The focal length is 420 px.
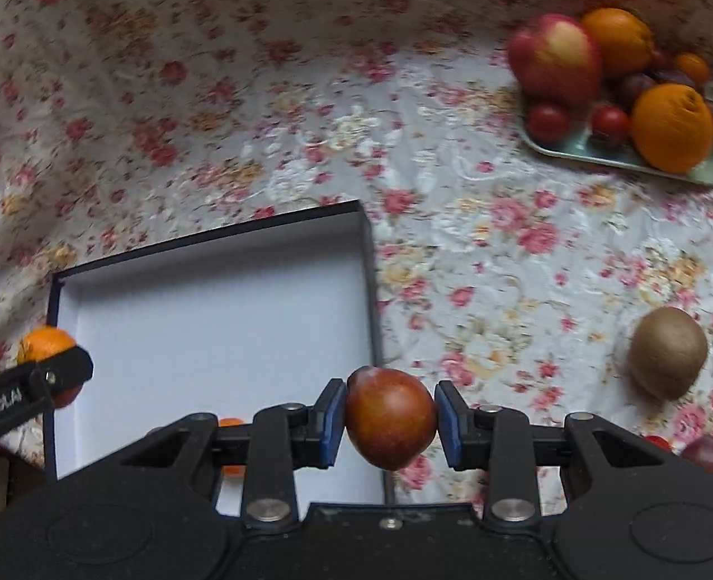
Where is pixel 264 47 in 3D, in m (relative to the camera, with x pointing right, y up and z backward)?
(-0.094, 0.233, -0.350)

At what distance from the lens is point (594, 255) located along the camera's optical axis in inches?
9.94

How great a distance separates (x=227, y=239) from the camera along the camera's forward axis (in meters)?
0.297

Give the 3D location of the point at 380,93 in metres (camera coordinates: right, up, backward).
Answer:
(0.019, 0.176, -0.346)

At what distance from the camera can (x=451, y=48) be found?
343mm

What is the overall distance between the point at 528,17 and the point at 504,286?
0.257 metres

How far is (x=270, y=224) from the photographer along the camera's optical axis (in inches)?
11.07

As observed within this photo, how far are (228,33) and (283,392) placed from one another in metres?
0.326

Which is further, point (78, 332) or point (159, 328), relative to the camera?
point (78, 332)

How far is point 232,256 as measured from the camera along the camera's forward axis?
1.041 feet

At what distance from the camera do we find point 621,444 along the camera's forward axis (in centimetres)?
7.0

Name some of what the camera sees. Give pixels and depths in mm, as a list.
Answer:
- pale green tray (578, 148): 275 mm
- kiwi (669, 353): 186 mm
- floral cloth (494, 257): 272 mm
- reddish-brown plum-like fruit (391, 417): 115 mm
- apple (556, 58): 235 mm
- mandarin (44, 344): 161 mm

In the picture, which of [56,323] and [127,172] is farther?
[127,172]

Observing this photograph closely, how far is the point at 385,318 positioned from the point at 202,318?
145 millimetres

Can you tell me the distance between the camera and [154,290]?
0.337 meters

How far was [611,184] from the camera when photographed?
0.263m

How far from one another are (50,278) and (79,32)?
0.838ft

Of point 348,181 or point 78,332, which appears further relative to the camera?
point 78,332
